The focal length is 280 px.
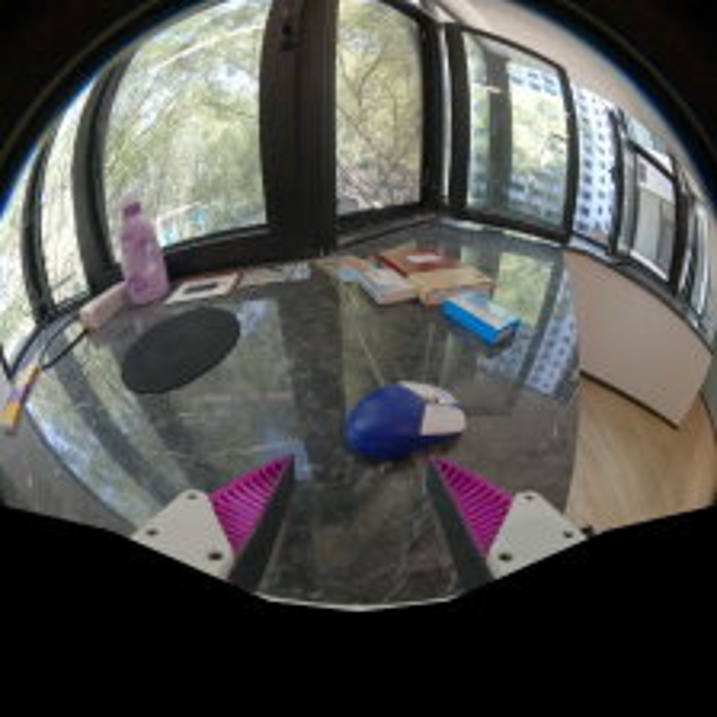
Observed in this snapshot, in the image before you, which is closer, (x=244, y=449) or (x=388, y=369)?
(x=244, y=449)

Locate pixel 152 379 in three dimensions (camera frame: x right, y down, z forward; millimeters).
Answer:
(-281, 30, 302)

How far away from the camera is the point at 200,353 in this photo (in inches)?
13.57

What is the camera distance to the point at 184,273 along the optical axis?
1.896 feet

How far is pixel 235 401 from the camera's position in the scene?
0.280 meters

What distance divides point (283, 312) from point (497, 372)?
0.325 m

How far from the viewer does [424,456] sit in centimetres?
23.0

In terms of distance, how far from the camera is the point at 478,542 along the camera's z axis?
0.071 metres

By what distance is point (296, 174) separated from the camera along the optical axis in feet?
1.581

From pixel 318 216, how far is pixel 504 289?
43.0cm

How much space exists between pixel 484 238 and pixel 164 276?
3.277 ft

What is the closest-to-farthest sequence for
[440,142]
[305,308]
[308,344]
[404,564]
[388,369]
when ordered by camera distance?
[404,564], [388,369], [308,344], [305,308], [440,142]

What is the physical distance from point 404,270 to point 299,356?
265mm

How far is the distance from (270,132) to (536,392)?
63.9 centimetres

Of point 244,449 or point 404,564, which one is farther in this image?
point 244,449

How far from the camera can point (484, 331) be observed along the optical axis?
36.5 cm

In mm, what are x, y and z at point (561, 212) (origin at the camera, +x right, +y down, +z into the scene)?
(953, -680, 907)

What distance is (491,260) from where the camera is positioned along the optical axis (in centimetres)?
66.3

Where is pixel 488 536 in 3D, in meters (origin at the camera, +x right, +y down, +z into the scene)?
(0.044, 0.061, 0.074)

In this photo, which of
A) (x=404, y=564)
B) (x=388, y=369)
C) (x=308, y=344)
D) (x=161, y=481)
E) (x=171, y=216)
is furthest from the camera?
(x=171, y=216)

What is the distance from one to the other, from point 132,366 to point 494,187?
1.344 meters

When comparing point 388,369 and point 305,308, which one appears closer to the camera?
point 388,369

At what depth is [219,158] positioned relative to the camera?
17.86 inches
